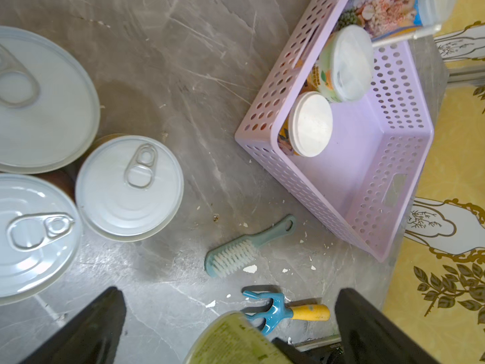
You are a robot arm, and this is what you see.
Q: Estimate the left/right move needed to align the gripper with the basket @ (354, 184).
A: right: 25.3 centimeters
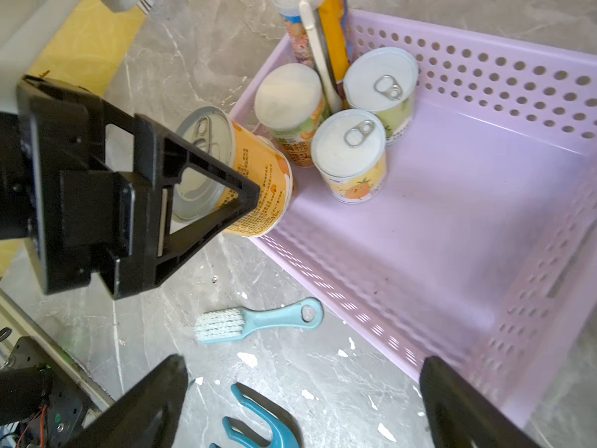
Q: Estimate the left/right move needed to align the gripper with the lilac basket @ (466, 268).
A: right: 16.3 centimeters
